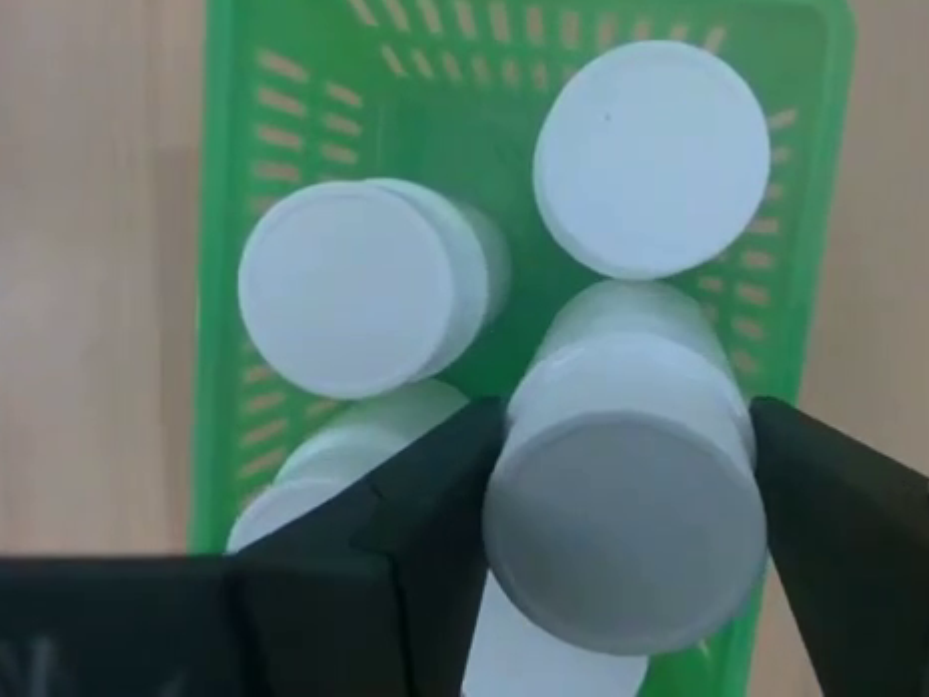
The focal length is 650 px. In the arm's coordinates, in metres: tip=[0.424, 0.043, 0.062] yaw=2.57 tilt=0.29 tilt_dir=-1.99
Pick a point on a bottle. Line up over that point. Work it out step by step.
Bottle: pixel (623, 501)
Spot straight below the gripper: (620, 445)
Gap right in the picture: about -0.001 m
Gap up in the picture: about -0.001 m
Picture right, in the arm's axes = (cos(yaw), sin(yaw)) = (cos(2.57), sin(2.57)) = (-0.841, 0.541)
Picture up, in the arm's axes = (-sin(yaw), cos(yaw)) = (-0.541, -0.841)
Move = gap right * picture right + gap up * picture up = -0.001 * (-0.841, 0.541) + (-0.001) * (-0.541, -0.841) = (0.001, 0.000) m
Goal = tip + move = (0.424, 0.043) + (0.001, 0.000) = (0.425, 0.043) m
Distance to move = sqrt(0.001^2 + 0.000^2) = 0.001 m
Lined up already (within 0.02 m)? 0.001 < 0.02, so yes
